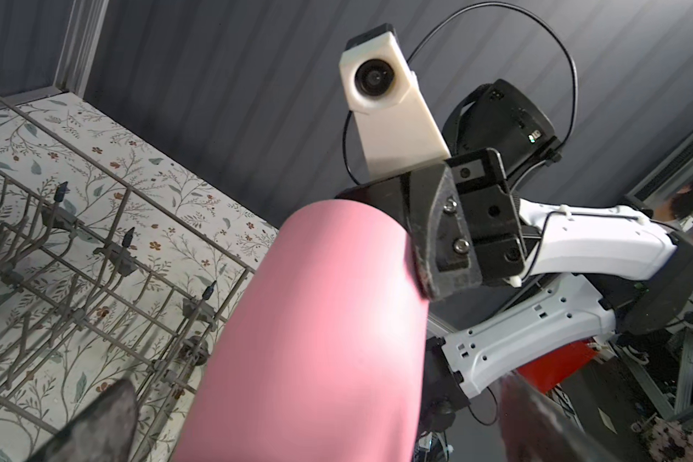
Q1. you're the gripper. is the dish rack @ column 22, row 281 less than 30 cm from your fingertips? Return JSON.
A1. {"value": false}

